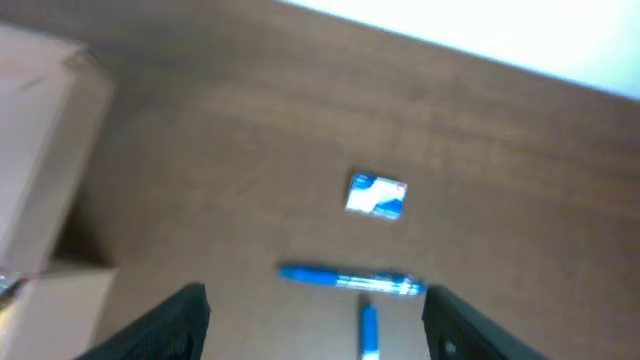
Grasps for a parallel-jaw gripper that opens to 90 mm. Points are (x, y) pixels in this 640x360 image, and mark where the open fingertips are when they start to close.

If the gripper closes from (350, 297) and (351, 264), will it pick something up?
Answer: Yes

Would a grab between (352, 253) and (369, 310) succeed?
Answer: No

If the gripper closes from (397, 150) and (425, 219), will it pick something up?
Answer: No

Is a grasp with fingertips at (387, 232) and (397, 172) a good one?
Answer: Yes

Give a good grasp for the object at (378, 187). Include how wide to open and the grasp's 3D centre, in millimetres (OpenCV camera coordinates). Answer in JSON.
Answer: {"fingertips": [[368, 223], [379, 171]], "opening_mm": 55, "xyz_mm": [56, 18, 324]}

